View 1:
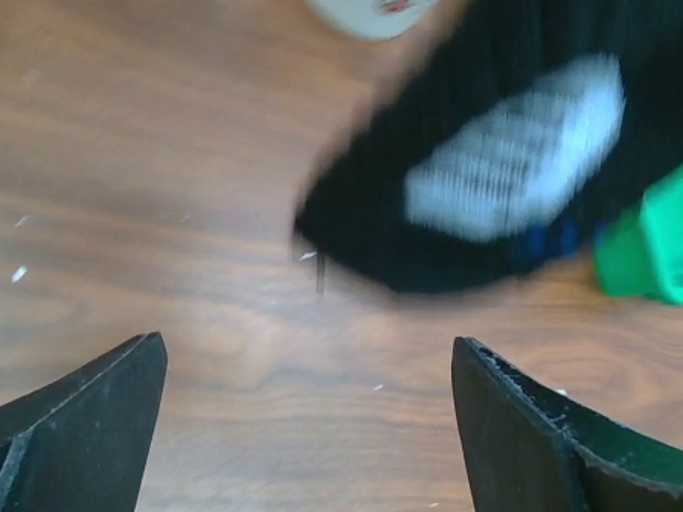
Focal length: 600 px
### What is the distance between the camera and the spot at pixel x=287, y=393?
Depth: 32.8 centimetres.

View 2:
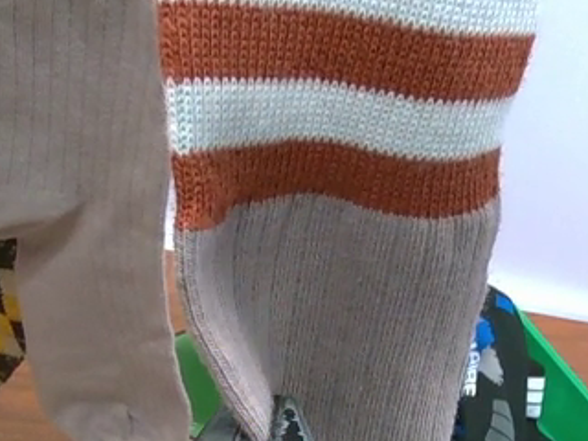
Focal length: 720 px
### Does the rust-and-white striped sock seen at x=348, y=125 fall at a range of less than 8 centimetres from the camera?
no

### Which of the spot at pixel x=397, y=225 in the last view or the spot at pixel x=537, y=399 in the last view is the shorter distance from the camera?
The spot at pixel x=397, y=225 in the last view is nearer.

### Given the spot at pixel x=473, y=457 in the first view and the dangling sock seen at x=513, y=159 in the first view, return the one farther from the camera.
I'd go with the dangling sock seen at x=513, y=159 in the first view.

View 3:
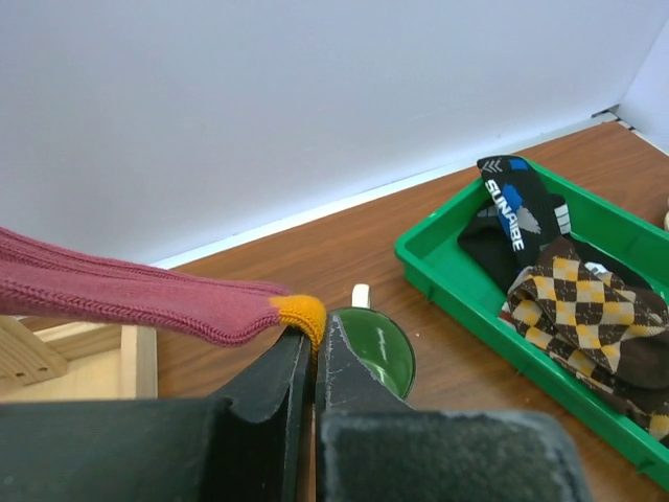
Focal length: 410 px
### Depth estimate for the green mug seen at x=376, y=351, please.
I'd estimate 35.6 centimetres.

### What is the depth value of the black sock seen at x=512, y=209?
Roughly 48.8 centimetres.

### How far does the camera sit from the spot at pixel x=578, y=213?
Roughly 52.1 centimetres.

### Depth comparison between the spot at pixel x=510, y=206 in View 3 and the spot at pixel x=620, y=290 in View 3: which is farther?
The spot at pixel x=510, y=206 in View 3, by depth.

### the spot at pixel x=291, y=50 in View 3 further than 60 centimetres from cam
no

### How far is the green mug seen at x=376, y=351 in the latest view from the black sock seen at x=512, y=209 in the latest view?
~26.0 centimetres

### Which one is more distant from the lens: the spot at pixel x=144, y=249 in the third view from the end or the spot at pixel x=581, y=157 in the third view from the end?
The spot at pixel x=144, y=249 in the third view from the end is deeper.

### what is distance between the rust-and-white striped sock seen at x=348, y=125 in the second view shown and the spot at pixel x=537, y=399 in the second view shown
It's about 62.0 centimetres.

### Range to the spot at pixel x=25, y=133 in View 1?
Close to 29.4 centimetres.

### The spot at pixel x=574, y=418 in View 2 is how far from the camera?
Depth: 65.2 centimetres.

